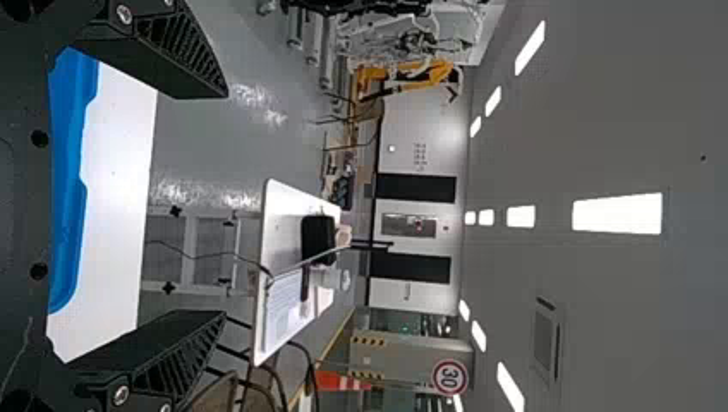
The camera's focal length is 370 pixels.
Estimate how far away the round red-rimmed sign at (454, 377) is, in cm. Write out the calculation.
Physical size ≈ 43.0 cm
Endpoints: (433, 377), (467, 377)
Size in pixels = 467 - 433 = 34 px
Depth = focal length * physical size / size in pixels = 370 * 43.0 / 34 = 467.9 cm
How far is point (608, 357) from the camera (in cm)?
276.2
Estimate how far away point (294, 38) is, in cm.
316.0
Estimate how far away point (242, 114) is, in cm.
253.3
